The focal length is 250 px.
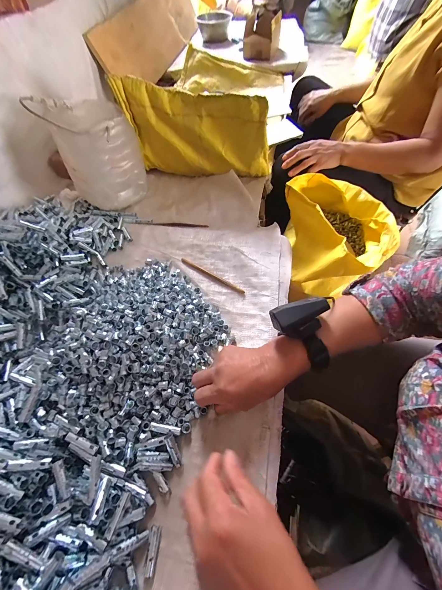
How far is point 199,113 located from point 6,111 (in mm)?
374

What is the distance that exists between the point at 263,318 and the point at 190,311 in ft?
0.397

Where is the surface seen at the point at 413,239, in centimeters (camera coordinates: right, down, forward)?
(83.5, -24.1, 104.2)

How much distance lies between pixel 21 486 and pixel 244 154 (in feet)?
2.101

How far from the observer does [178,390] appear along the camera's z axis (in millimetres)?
340

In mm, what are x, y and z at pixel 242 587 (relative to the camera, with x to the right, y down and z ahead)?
(16, 214, 181)

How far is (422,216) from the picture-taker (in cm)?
111.0

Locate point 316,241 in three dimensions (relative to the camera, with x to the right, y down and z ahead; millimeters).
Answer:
(208, -116, 527)

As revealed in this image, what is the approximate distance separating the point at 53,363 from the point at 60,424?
8.6cm

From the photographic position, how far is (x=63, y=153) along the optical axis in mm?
491

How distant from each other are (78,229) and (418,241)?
1.260 m

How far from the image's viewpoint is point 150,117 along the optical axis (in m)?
0.520

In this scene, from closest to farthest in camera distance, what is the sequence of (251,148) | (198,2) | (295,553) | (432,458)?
(295,553) → (432,458) → (251,148) → (198,2)

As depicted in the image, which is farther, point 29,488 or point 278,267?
point 278,267

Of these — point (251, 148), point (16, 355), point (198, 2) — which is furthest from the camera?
point (198, 2)

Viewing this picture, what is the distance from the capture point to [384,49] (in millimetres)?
1107

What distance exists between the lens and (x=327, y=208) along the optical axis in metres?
0.728

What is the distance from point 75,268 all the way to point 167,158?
0.344 m

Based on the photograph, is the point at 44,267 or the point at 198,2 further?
the point at 198,2

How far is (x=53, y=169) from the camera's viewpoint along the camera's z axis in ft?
2.119

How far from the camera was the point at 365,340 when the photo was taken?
0.317 m

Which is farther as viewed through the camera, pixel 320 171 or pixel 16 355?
pixel 320 171

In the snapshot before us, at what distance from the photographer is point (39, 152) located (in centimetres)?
62.0
